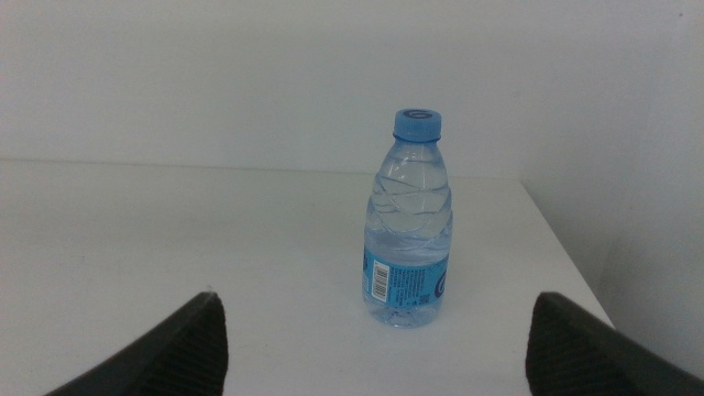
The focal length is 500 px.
1. Is the bottle seen at (409, 224)'s width under 0.05 m?
no
2. What size is the bottle seen at (409, 224) along its longest edge? Use m. Tell me briefly.
Tip to tip, the bottle seen at (409, 224) measures about 0.164 m.
